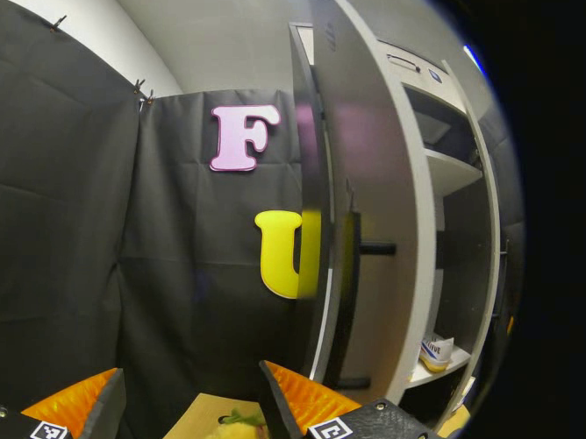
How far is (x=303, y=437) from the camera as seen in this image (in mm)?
72

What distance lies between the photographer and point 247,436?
43.1 cm

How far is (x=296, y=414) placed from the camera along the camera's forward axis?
9.1 cm

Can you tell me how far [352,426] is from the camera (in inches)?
2.85

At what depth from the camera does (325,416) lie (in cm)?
8.9
